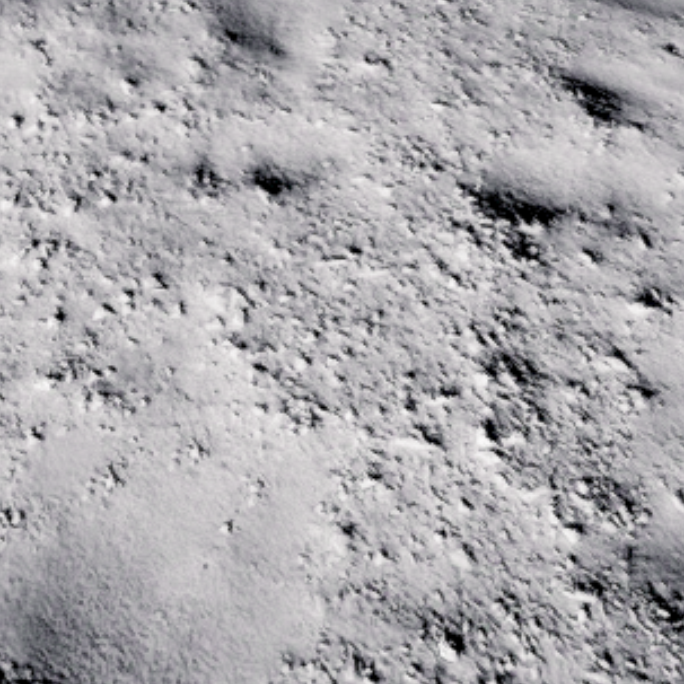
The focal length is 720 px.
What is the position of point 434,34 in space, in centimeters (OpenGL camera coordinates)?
(64, 202, -478)

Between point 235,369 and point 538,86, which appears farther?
point 538,86

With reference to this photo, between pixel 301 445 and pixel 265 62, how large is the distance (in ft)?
8.90

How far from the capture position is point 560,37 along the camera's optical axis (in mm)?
4664

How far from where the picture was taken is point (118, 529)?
3.25 meters

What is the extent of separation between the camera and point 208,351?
3.67 meters

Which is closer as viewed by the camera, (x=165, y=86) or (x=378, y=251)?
(x=378, y=251)

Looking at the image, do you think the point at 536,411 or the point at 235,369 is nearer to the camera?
the point at 536,411

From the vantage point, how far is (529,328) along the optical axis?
344 cm

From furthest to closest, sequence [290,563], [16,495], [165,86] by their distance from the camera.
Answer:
[165,86]
[16,495]
[290,563]

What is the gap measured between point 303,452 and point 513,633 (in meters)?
1.19

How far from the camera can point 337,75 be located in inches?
183

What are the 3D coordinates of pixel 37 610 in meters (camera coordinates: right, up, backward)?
(-1.17, -1.07, -3.10)

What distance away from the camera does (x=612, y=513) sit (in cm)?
288

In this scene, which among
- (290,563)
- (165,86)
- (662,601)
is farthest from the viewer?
(165,86)

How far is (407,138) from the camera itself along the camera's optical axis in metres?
4.26

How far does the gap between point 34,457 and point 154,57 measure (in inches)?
109

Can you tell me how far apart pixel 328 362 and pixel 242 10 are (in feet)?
9.50

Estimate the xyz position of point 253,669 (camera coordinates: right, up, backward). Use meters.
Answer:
(-0.31, -1.24, -2.80)

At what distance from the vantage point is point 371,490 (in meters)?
3.14

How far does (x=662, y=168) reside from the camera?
389cm

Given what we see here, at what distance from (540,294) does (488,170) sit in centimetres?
90

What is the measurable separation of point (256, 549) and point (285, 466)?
379mm
